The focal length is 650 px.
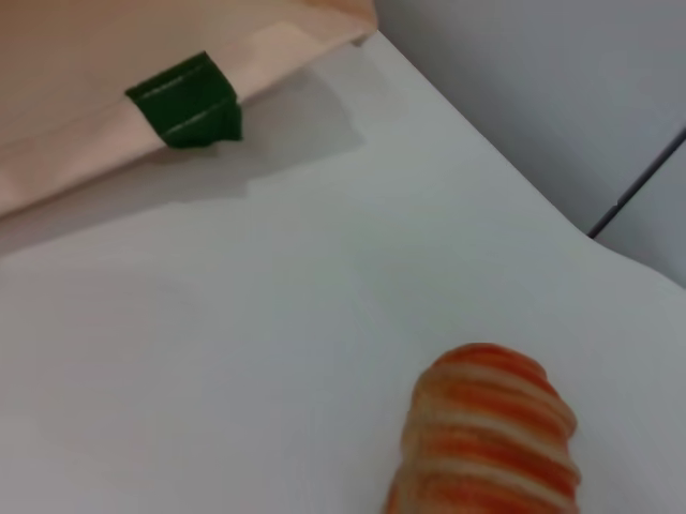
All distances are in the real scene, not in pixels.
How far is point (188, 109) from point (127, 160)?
3.4 cm

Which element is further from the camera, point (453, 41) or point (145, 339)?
point (453, 41)

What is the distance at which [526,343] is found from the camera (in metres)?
0.288

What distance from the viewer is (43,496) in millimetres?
210

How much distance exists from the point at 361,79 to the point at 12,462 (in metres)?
0.258

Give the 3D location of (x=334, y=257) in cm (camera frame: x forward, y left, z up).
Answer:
(29.1, 0.7, 0.0)

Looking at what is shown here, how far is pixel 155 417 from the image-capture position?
0.233 metres

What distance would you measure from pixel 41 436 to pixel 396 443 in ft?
0.409

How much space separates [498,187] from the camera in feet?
1.126

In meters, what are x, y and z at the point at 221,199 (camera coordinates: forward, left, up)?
(0.296, 0.059, 0.027)

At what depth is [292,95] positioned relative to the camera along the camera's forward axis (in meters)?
0.348

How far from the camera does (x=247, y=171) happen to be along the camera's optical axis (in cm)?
30.9

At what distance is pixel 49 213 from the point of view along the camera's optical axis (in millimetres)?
271

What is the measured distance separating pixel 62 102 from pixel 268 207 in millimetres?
105

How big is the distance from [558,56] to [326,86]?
0.125 metres

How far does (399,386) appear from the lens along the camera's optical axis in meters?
0.261

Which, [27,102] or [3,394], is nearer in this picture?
[3,394]

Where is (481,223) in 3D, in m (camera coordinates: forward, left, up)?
(0.325, -0.066, 0.018)

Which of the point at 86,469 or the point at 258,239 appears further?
the point at 258,239

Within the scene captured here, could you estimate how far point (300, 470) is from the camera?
233mm

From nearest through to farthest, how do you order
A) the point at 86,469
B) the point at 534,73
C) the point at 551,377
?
the point at 86,469, the point at 551,377, the point at 534,73

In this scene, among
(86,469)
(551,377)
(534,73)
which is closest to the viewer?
(86,469)
